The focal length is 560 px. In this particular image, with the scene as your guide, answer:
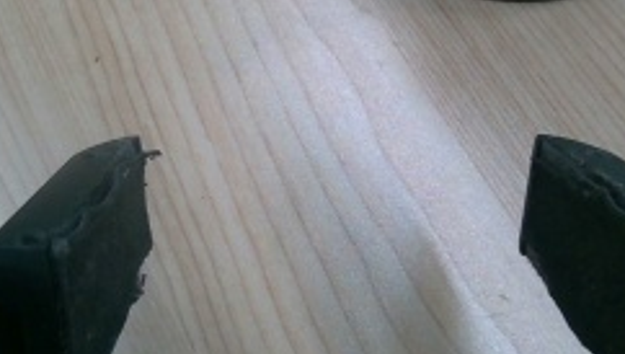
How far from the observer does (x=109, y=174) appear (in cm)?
8.2

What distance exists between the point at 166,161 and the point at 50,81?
0.044 meters

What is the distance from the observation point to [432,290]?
14.3 centimetres

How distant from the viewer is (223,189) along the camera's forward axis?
0.151m

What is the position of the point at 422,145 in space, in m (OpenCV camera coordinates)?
(0.030, -0.009, 0.153)

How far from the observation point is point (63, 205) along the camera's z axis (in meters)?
0.072

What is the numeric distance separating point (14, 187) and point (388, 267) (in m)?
0.103

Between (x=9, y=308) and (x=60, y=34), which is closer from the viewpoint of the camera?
(x=9, y=308)

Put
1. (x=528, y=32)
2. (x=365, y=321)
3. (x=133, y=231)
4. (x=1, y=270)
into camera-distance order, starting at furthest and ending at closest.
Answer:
(x=528, y=32)
(x=365, y=321)
(x=133, y=231)
(x=1, y=270)

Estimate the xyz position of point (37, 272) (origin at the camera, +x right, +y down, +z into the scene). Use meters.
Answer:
(-0.032, 0.011, 0.064)

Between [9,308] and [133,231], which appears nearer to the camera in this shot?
[9,308]

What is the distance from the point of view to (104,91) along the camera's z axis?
15.9 cm

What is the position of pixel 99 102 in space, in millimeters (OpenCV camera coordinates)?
(-61, -22, 158)

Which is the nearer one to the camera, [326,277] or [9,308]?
[9,308]

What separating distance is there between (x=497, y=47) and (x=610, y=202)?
9.3 cm

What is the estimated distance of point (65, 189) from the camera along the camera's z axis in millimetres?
77

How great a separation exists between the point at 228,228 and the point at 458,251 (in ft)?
0.194

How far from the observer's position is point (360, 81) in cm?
15.9

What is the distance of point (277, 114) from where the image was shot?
0.513 feet

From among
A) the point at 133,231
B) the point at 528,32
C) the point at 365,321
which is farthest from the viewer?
the point at 528,32

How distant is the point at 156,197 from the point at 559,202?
101 millimetres

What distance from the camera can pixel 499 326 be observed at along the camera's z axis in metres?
0.140

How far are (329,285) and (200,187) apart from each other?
0.140 feet
